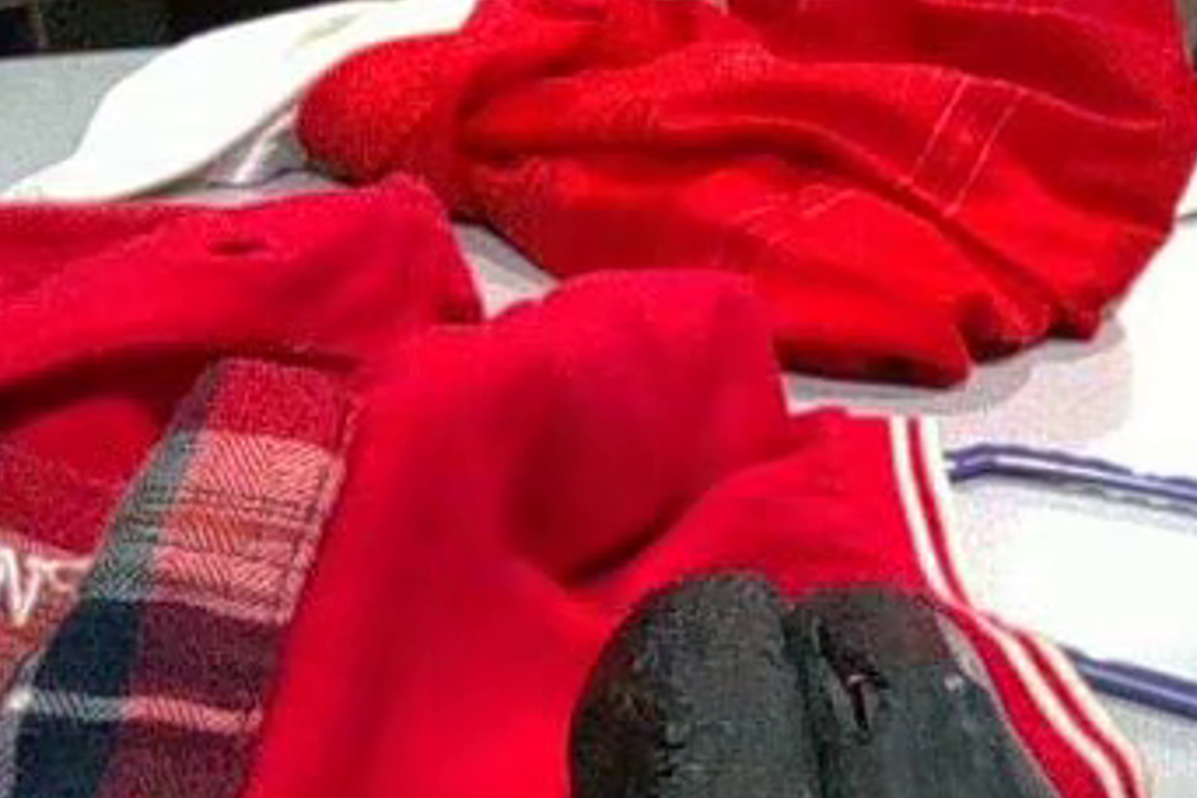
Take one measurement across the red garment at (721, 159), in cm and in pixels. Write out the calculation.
True span ≈ 29.4 cm
Opposite edges: (301, 135), (1182, 187)
Apparent span = √((1182 - 301)² + (187 - 135)²) = 883 px
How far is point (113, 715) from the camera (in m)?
0.148
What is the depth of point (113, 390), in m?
0.206
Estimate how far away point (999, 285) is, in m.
0.382
